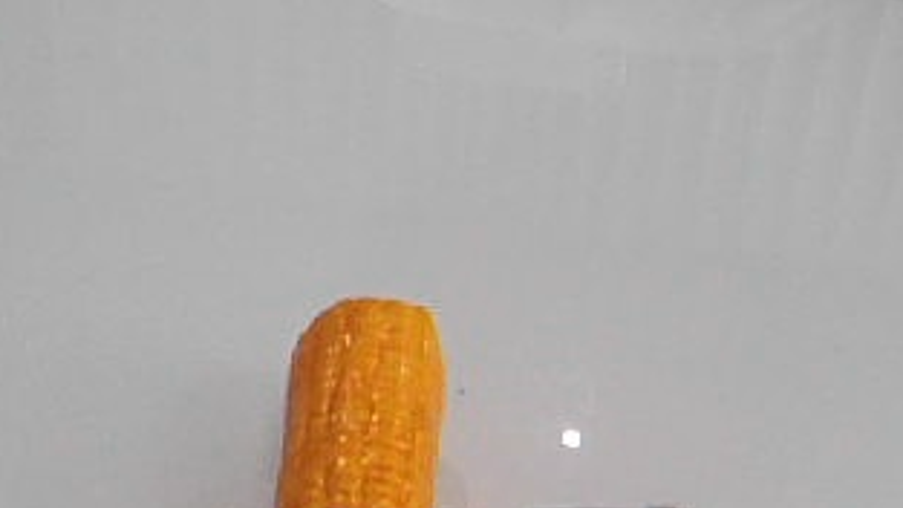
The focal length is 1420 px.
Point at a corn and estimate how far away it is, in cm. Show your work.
Pixel: (362, 431)
Endpoints: (282, 458), (434, 478)
Size in the image = √((434 − 282)² + (478 − 458)²) = 153 px
Physical size ≈ 3.8 cm
Distance from the camera = focal length × physical size ÷ size in the image = 1420 × 3.8 ÷ 153 = 35.3 cm
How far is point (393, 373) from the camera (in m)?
0.374
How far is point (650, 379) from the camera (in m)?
0.460
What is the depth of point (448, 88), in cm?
66.5
